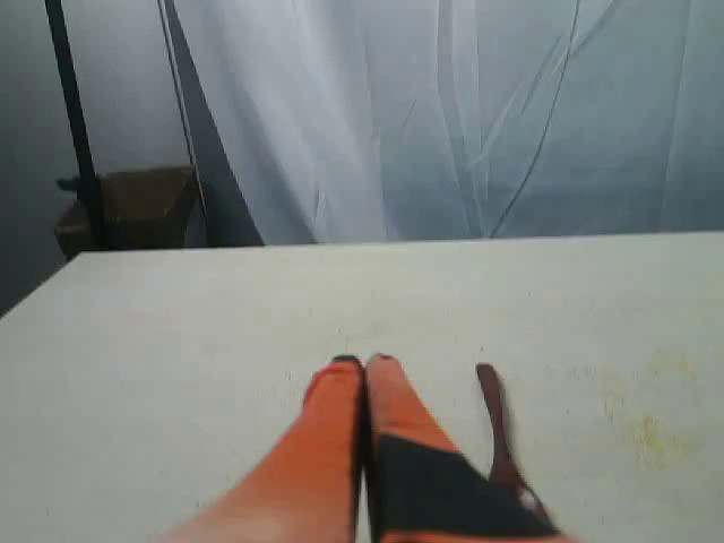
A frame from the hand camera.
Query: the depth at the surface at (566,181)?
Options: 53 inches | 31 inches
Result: 31 inches
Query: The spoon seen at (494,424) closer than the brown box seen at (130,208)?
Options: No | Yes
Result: Yes
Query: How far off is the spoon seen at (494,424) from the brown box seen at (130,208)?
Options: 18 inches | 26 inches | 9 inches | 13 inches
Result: 26 inches
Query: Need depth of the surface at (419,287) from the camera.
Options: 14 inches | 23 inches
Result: 23 inches
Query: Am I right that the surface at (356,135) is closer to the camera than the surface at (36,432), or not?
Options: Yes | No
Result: No
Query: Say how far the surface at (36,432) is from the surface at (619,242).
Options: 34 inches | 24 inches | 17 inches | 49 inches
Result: 24 inches
